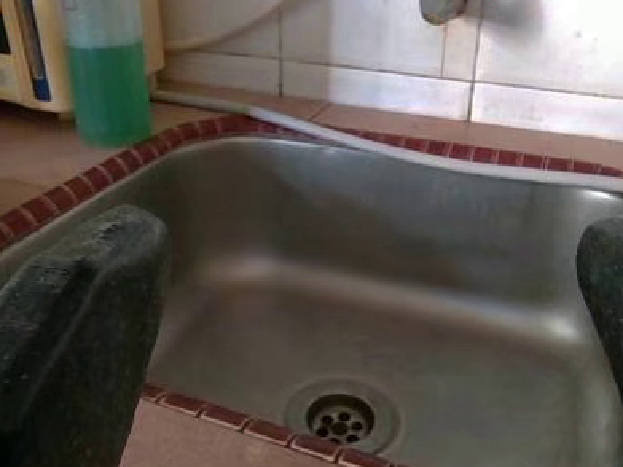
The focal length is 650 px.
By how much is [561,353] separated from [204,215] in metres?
0.33

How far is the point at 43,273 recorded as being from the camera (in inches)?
2.86

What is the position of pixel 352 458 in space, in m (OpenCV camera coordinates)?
(0.016, 0.083, 0.241)

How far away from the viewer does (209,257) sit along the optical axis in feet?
1.96

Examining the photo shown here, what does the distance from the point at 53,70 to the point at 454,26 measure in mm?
343

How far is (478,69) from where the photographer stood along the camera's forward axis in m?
0.56

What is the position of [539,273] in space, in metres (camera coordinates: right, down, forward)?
(0.186, 0.032, 0.518)

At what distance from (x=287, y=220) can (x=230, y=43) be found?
0.20 meters

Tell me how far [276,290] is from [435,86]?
242 millimetres

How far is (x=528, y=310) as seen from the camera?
53.5cm

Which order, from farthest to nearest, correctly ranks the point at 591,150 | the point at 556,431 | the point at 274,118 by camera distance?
the point at 274,118, the point at 591,150, the point at 556,431

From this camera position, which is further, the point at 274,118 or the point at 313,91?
the point at 313,91

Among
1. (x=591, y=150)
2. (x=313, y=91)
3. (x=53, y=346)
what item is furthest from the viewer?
(x=313, y=91)

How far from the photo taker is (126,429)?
8.6 cm

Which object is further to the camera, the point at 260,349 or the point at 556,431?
the point at 260,349

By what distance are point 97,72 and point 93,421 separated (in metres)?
0.46

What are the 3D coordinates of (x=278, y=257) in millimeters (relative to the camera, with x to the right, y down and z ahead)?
(-32, 22, 611)

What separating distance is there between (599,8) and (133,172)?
1.314 ft

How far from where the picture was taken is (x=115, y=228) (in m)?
0.09

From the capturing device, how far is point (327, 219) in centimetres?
57.9

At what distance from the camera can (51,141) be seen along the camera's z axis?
530mm

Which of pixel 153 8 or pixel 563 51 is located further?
pixel 153 8

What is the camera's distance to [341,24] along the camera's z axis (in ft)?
1.94
